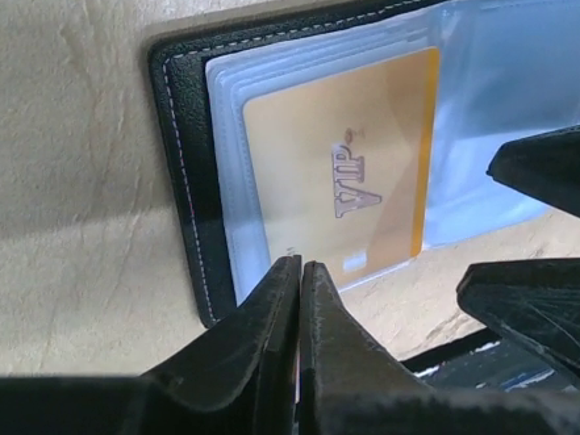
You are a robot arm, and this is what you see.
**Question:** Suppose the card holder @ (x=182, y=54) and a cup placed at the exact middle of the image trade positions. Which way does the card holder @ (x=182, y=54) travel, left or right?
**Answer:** right

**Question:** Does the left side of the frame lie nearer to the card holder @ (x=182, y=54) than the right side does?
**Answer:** yes

